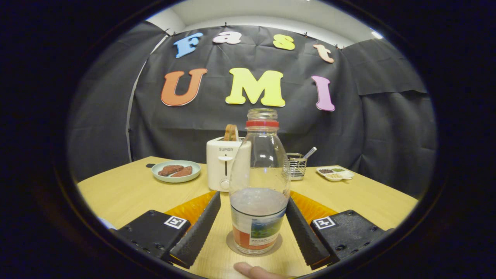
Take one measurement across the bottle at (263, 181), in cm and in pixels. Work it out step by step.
Actual size ≈ 5.7 cm
Endpoints: (229, 181), (290, 181)
Size in pixels = 290 - 229 = 61 px
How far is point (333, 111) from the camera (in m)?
0.693
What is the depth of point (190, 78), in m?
0.637
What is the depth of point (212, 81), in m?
0.648
